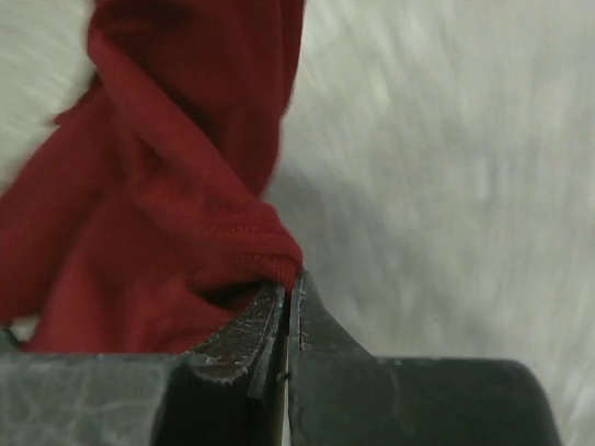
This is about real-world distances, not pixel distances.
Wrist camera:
Point <271, 277> and point <557, 271> are 14.7 inches apart.
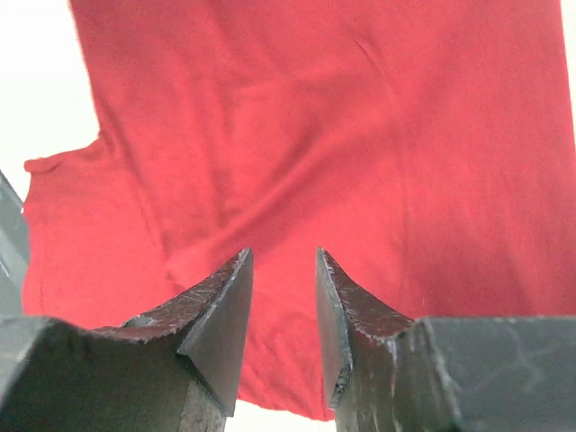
Point <336, 307> and point <119, 276> are 11.8 inches apart.
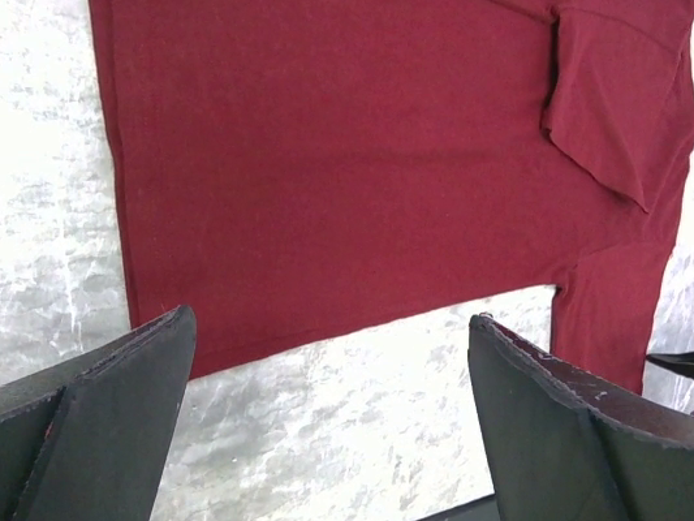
Point <27, 287> and point <232, 278> are 4.0 inches apart.
